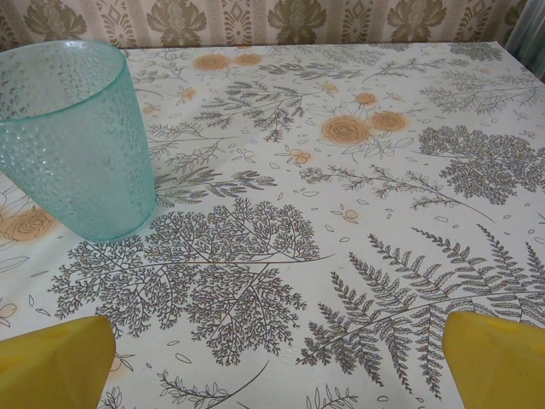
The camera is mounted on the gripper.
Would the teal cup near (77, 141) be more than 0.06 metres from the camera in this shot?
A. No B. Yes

B

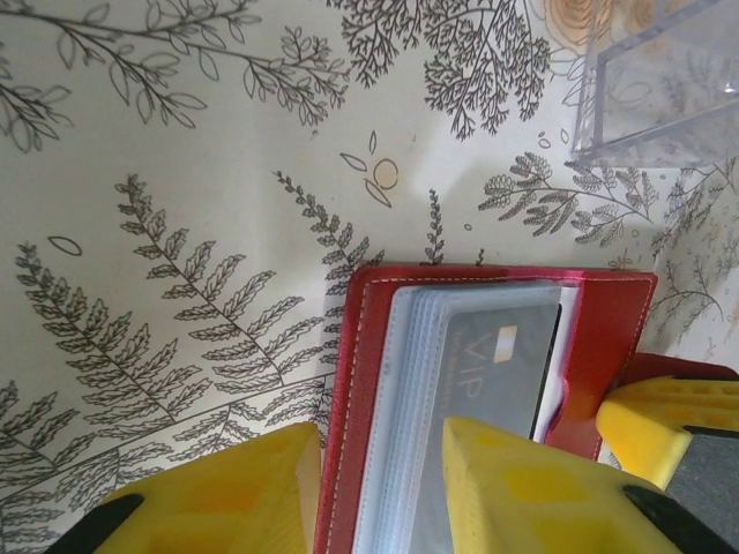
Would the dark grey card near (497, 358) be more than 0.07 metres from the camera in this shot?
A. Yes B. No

A

